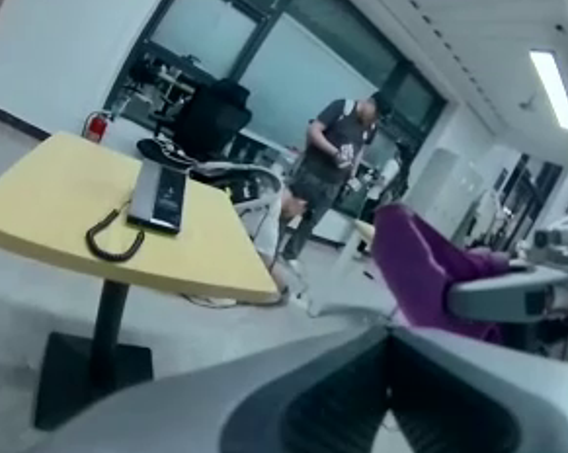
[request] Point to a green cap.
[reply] I can't tell, because I don't see any green cap.
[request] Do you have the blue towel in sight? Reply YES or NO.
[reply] NO
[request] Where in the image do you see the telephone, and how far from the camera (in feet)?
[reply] (159, 196), 2.2 ft
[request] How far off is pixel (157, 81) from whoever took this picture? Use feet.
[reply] The depth is 7.9 ft.
